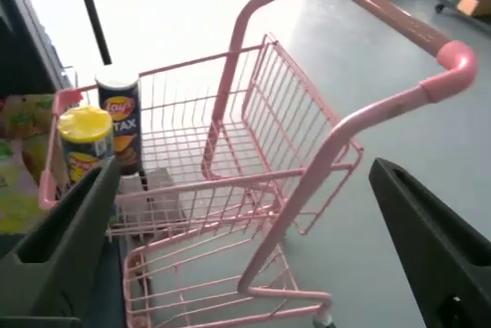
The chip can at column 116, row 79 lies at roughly 52 centimetres from the camera.
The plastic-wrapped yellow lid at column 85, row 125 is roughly 7 centimetres across.
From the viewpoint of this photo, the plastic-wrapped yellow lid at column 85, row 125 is 42 centimetres away.
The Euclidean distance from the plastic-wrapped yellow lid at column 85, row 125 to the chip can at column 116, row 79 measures 14 centimetres.
